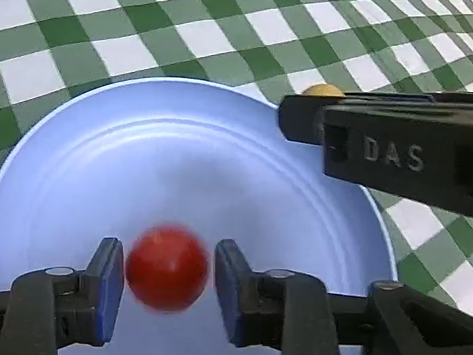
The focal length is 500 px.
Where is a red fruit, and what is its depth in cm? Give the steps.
Pixel: (168, 261)
Opposite edges: (138, 299), (197, 240)
Size in the image = √((197 − 138)² + (299 − 240)²) = 83 px
Actual size ≈ 2.5 cm
Depth = focal length × actual size ÷ size in the image = 500 × 2.5 ÷ 83 = 15.1 cm
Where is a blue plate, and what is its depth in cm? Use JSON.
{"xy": [126, 158], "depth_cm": 26.1}
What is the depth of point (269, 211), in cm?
26.3
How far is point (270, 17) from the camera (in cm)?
37.5
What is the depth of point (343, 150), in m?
0.125
